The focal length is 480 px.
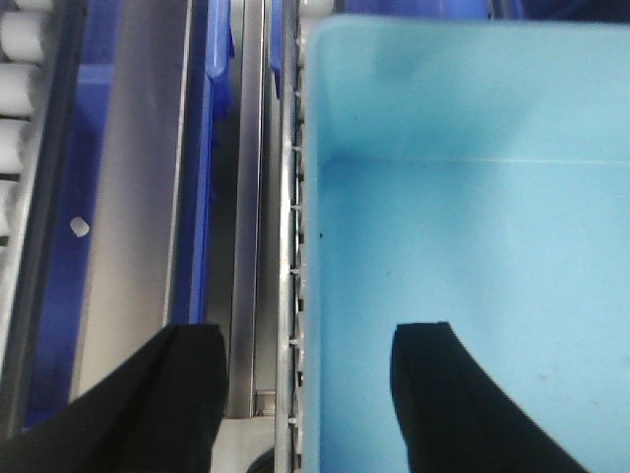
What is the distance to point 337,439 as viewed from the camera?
227 millimetres

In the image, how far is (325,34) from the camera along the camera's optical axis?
18.3cm

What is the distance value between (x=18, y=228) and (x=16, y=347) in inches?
2.16

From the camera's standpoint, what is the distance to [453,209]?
250 mm

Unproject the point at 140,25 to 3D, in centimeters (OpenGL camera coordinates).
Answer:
(-8.5, 9.9, -25.7)

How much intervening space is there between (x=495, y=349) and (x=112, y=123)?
21.9cm

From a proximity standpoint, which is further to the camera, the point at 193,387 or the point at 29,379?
the point at 29,379

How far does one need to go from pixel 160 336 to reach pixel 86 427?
0.03m

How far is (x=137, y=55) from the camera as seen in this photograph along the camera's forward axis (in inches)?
9.97

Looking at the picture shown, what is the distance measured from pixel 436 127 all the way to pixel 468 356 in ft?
0.50

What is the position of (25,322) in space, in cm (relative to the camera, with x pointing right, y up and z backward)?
(-12.6, -5.0, -22.3)

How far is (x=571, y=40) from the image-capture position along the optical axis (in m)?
0.19

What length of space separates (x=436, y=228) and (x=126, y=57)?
0.18 meters

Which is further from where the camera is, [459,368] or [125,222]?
[125,222]

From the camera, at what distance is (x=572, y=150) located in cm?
24.6

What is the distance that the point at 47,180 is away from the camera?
245 millimetres

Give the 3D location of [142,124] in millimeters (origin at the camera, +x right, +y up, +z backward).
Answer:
(-80, 44, -243)

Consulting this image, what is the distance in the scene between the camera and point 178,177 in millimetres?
233

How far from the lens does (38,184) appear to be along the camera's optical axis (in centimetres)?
24.2

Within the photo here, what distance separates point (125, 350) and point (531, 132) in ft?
0.69
